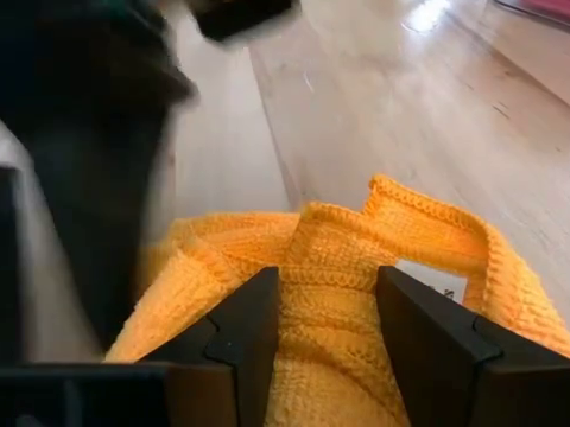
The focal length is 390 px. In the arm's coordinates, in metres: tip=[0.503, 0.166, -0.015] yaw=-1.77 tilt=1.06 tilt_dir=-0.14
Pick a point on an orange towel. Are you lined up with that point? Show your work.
Orange towel: pixel (328, 244)
Spot straight below the gripper: (333, 281)
Error right in the image ≈ -0.001 m
Error up in the image ≈ 0.009 m
Image right, in the arm's axes = (cos(yaw), sin(yaw)) = (cos(-1.77), sin(-1.77)) = (-0.198, -0.980)
Image up, in the arm's axes = (-sin(yaw), cos(yaw)) = (0.980, -0.198)
Move = error right * image right + error up * image up = -0.001 * (-0.198, -0.980) + 0.009 * (0.980, -0.198) = (0.009, -0.001) m
Target = tip + move = (0.503, 0.166) + (0.009, -0.001) = (0.512, 0.165) m
Length of the move = sqrt(0.009^2 + (-0.001)^2) = 0.009 m
Lined up (within 0.02 m)? 0.009 < 0.02, so yes
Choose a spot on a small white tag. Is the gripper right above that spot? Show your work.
Small white tag: pixel (449, 284)
Spot straight below the gripper: (333, 281)
Error right in the image ≈ 0.031 m
Error up in the image ≈ -0.005 m
Image right, in the arm's axes = (cos(yaw), sin(yaw)) = (cos(-1.77), sin(-1.77)) = (-0.198, -0.980)
Image up, in the arm's axes = (-sin(yaw), cos(yaw)) = (0.980, -0.198)
Move = error right * image right + error up * image up = 0.031 * (-0.198, -0.980) + (-0.005) * (0.980, -0.198) = (-0.011, -0.029) m
Target = tip + move = (0.503, 0.166) + (-0.011, -0.029) = (0.492, 0.137) m
Length of the move = sqrt((-0.011)^2 + (-0.029)^2) = 0.031 m
Lined up (within 0.02 m)? 0.031 >= 0.02, so no
